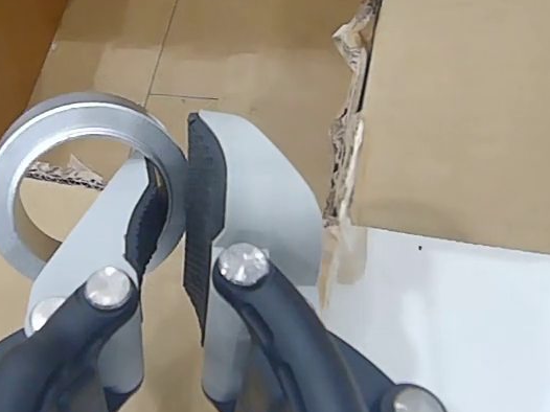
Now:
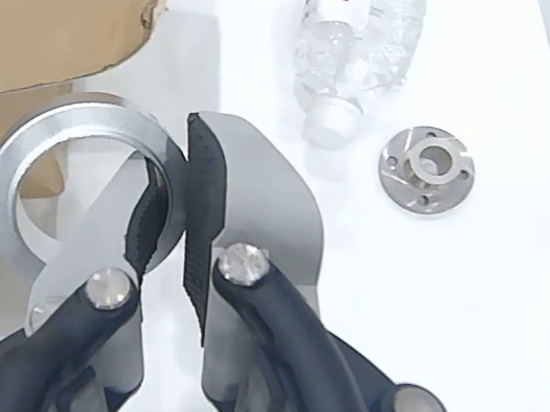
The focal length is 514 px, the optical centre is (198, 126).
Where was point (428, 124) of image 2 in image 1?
out of view
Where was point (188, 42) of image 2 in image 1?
hidden
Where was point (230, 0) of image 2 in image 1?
out of view
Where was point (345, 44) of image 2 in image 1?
out of view
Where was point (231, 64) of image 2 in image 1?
out of view
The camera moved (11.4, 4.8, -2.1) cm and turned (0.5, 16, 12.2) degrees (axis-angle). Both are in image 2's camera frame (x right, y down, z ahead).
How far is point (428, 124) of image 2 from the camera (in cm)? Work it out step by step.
Match in image 1: out of view, so can't triangulate
Depth: about 33.4 cm
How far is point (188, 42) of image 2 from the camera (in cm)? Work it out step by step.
Match in image 1: hidden, so can't triangulate
Depth: about 38.0 cm
